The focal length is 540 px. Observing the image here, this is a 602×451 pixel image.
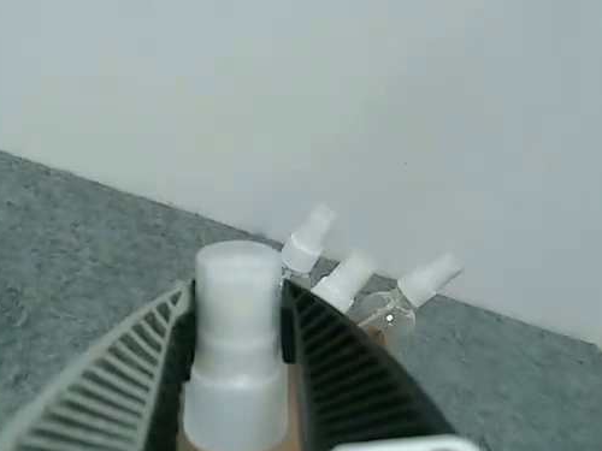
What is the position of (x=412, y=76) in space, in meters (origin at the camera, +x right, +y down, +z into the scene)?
(0.099, -0.134, 0.491)

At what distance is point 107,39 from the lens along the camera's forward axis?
0.434m

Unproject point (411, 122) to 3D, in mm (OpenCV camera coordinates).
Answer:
(103, -98, 517)

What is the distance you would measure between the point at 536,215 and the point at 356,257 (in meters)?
0.369

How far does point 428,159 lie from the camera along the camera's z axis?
1.785 feet

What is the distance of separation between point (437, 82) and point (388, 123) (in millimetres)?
56

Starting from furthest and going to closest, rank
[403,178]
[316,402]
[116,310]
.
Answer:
[403,178]
[116,310]
[316,402]

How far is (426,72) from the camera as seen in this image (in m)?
0.491

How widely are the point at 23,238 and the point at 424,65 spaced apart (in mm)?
360

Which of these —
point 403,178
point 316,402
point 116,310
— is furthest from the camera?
point 403,178

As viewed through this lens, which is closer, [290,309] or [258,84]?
[290,309]

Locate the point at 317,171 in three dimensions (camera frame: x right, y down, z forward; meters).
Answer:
(0.016, -0.053, 0.534)

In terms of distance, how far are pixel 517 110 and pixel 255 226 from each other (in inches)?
10.85

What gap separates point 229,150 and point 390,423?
44.1 cm

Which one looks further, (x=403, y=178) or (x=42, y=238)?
(x=403, y=178)

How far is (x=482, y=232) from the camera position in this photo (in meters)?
0.604

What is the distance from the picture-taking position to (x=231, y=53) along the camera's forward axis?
0.455m

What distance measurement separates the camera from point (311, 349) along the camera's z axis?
0.106 metres

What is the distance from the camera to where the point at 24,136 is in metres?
0.466

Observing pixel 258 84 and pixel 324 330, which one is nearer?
pixel 324 330

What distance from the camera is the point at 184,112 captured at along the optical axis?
47.9 centimetres

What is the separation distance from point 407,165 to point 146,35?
273 mm

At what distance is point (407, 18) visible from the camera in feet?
1.512
